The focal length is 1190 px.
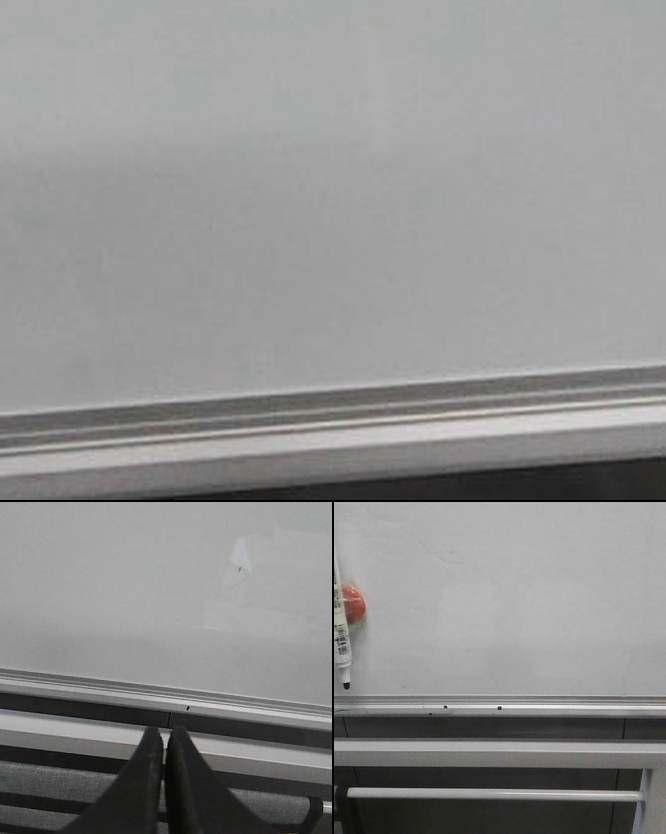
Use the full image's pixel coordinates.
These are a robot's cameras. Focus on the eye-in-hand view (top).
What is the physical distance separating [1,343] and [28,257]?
1.9 cm

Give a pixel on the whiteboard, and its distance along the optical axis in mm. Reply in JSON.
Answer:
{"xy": [330, 62], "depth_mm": 226}

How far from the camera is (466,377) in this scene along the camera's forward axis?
23.3 centimetres

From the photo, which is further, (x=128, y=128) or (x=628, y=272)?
(x=628, y=272)

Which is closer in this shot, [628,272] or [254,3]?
[254,3]

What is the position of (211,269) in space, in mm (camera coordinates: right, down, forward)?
(-24, 4, 238)

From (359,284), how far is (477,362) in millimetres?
32

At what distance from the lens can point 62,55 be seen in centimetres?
21.6

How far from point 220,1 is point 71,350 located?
76 millimetres

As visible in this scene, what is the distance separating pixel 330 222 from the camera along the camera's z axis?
0.782 ft

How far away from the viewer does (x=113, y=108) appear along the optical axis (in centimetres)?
22.1

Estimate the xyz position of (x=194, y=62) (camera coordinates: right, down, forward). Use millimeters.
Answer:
(-25, -34, 221)

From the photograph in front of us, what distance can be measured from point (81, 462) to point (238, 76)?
82mm

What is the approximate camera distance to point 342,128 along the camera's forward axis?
0.231m

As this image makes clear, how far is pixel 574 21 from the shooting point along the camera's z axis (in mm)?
227

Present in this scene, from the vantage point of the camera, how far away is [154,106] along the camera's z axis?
222 mm

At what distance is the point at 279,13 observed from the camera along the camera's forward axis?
22.0cm

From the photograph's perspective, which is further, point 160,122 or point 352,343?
point 352,343
